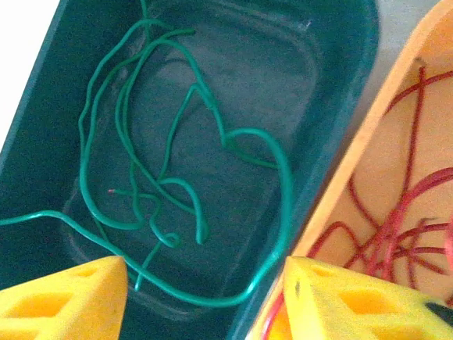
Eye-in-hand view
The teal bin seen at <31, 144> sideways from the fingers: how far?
0.103 m left

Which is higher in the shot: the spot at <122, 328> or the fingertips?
the fingertips

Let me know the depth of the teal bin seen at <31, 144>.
0.183 m

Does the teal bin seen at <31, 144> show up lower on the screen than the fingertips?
no

